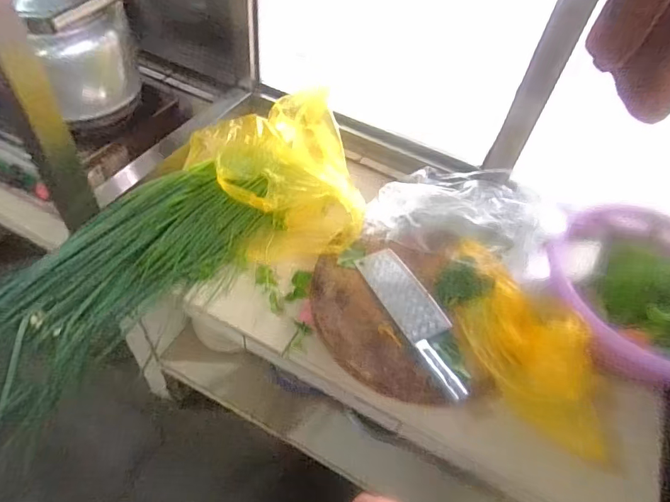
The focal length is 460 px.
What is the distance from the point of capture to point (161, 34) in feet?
4.590

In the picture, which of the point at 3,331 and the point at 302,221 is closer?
the point at 3,331

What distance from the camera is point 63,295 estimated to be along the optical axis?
77.3 centimetres

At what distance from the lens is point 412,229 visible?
852mm

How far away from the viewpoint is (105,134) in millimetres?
1021

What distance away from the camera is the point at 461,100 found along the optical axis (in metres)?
1.014

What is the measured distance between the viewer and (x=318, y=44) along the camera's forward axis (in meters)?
1.093

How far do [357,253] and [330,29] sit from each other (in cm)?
56.7

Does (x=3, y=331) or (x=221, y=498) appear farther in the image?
(x=221, y=498)

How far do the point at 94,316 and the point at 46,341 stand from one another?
0.081 metres

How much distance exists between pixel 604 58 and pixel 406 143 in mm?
510

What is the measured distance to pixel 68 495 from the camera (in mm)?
1212

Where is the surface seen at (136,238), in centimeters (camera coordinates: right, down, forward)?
(-36.0, -2.3, 82.7)

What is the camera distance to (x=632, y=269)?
0.774 meters

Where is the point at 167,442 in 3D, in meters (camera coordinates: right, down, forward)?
(-0.474, 0.543, 1.292)

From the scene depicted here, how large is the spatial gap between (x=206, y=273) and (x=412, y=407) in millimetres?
435

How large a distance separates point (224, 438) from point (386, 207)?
868 mm

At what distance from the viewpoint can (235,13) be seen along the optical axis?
1.039 m

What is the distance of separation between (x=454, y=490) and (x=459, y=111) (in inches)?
33.45

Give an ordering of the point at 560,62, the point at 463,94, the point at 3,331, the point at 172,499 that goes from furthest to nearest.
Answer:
the point at 172,499 → the point at 463,94 → the point at 560,62 → the point at 3,331

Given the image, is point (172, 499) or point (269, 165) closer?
point (269, 165)

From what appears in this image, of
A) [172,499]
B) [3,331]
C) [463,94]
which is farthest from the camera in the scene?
[172,499]

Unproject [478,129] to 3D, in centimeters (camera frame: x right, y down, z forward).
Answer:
(32.0, -26.9, 101.4)
